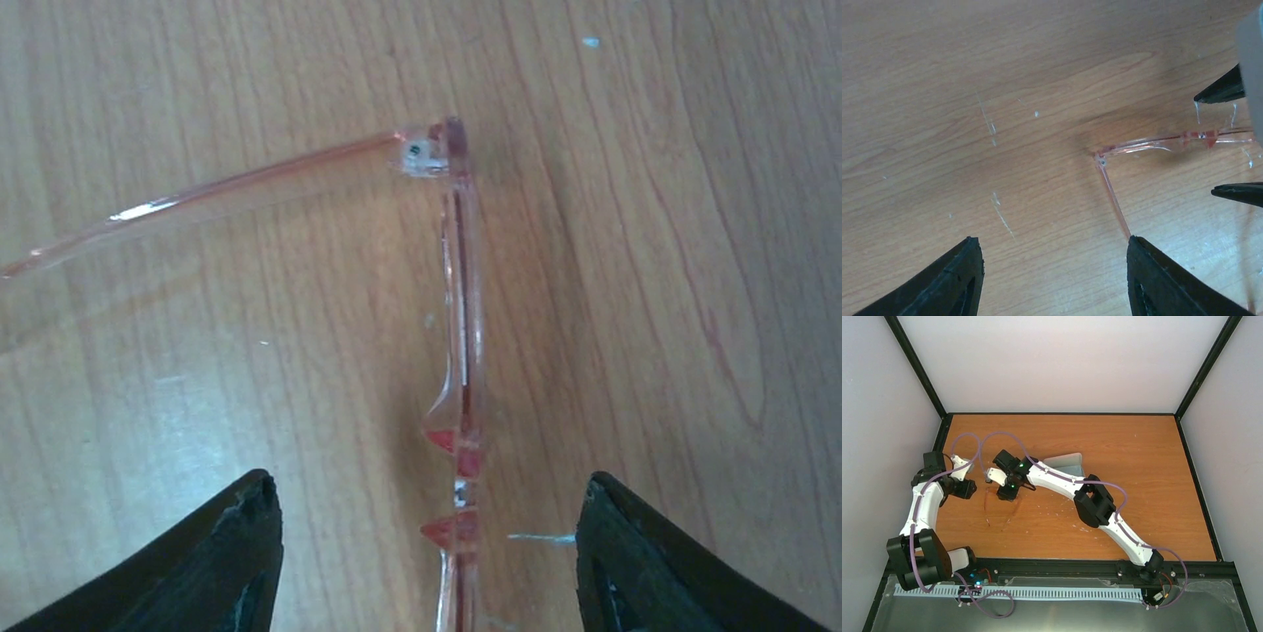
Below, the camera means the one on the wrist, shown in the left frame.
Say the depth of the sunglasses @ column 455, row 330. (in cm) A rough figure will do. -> about 13 centimetres
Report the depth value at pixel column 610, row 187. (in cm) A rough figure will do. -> about 13 centimetres
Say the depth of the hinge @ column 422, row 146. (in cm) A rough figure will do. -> about 14 centimetres
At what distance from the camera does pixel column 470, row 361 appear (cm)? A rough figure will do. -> about 13 centimetres
